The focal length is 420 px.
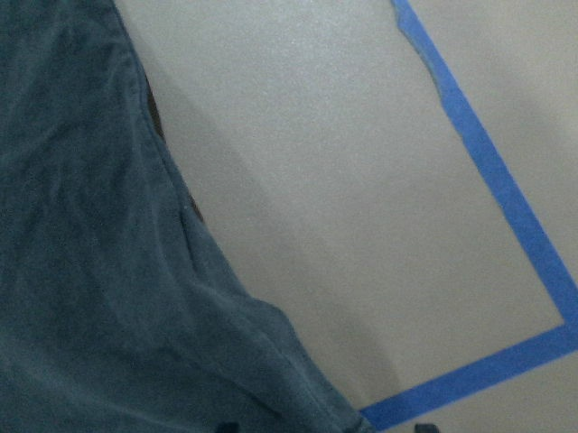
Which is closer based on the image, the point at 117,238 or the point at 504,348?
the point at 504,348

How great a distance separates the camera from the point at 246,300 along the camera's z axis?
0.172 metres

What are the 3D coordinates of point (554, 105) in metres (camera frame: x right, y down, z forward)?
(0.106, -0.044, 0.168)

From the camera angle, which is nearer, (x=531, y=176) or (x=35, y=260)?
(x=531, y=176)

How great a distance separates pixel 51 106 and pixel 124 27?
0.054m

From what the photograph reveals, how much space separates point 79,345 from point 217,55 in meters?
0.148

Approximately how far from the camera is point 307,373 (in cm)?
16.0

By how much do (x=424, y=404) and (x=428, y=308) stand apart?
0.117 feet

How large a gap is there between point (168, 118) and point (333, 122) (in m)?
0.079

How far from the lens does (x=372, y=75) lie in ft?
0.603

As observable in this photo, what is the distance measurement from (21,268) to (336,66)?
0.174 meters

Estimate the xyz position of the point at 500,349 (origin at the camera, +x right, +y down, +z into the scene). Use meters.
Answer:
(0.079, 0.050, 0.156)

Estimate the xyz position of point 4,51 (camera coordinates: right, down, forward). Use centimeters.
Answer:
(-15.2, -8.7, 22.1)

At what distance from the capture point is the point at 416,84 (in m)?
0.179

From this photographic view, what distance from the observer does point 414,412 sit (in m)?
0.158

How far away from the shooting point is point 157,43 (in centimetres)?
20.8

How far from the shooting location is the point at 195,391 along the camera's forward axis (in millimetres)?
171

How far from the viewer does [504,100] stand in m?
0.171

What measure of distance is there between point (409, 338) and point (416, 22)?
5.34 inches

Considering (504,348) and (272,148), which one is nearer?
(504,348)

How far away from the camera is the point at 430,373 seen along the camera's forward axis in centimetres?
15.9
